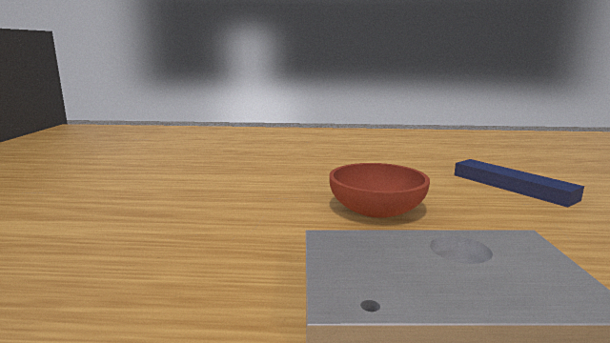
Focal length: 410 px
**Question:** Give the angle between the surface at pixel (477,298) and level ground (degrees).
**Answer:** ~0 deg

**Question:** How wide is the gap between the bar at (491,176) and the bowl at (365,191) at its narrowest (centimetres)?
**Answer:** ~10.0 centimeters

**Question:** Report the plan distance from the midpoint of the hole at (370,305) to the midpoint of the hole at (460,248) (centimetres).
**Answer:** ~8.3 centimeters

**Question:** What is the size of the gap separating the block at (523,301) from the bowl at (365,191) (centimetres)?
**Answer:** ~5.0 centimeters

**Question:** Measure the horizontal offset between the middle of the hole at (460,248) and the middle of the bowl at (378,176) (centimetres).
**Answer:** ~12.2 centimeters

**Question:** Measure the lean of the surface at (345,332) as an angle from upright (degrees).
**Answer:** ~0 deg

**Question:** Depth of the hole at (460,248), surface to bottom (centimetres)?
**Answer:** ~1.0 centimeters

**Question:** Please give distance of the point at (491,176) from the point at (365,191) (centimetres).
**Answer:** ~17.9 centimeters

